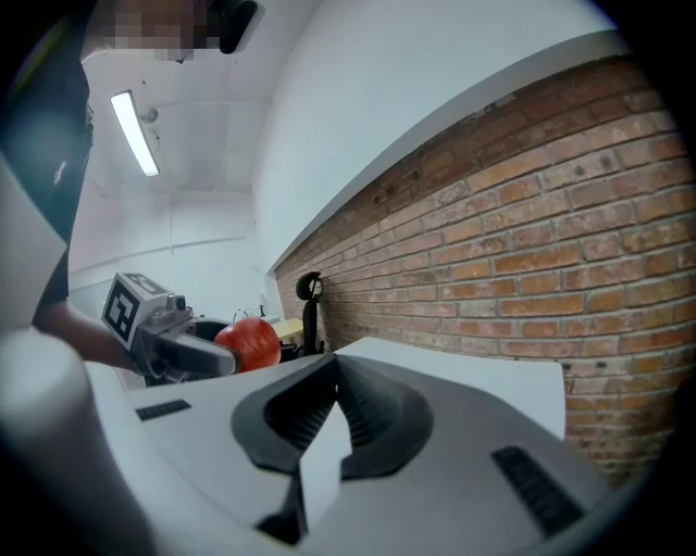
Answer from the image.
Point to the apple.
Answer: 251,342
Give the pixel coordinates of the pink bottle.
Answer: I don't see a pink bottle.
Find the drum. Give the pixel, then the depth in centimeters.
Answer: This photo doesn't show any drum.
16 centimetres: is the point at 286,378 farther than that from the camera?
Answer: no
